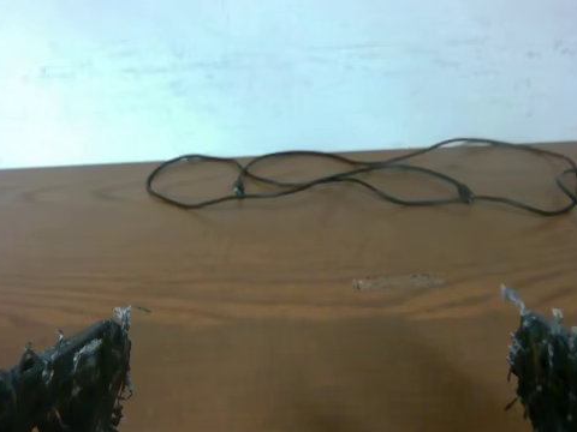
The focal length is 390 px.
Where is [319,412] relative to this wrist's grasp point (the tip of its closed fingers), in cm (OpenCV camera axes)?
(1.5, 9.4, 16.0)

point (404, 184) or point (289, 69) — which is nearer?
point (404, 184)

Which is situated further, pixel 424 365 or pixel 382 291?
pixel 382 291

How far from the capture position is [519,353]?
0.088 meters

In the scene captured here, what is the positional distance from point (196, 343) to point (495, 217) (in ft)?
1.104

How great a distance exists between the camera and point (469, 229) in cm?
40.5

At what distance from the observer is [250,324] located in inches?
12.85

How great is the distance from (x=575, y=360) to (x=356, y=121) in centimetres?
54.7

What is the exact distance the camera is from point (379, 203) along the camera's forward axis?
1.541ft

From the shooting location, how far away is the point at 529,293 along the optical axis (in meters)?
0.320

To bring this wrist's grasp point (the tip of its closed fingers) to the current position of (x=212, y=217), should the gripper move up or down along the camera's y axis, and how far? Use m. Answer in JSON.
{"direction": "up", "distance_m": 0.032}

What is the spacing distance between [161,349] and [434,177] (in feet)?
1.281

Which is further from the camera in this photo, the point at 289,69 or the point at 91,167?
the point at 91,167

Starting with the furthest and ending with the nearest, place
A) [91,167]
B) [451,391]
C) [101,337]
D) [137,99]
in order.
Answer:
1. [91,167]
2. [137,99]
3. [451,391]
4. [101,337]

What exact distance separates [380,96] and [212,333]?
1.350 feet

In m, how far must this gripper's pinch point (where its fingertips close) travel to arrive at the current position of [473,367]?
0.226

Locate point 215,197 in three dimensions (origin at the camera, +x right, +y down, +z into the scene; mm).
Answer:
(-95, -25, 524)

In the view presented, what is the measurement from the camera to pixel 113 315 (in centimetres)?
35.4

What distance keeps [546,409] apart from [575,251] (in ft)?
1.180

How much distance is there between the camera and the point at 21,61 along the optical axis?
0.582 m

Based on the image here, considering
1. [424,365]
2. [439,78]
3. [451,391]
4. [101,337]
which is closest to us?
[101,337]

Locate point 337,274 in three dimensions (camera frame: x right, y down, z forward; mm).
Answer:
(47, 55, 370)

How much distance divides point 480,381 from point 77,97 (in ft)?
2.086

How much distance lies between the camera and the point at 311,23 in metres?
0.520

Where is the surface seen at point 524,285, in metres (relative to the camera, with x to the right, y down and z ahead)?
(0.207, 0.060, 0.329)

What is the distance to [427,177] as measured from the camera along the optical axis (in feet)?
1.689

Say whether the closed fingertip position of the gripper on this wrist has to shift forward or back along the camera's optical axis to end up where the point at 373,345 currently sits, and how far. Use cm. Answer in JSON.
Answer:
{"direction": "forward", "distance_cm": 19.9}
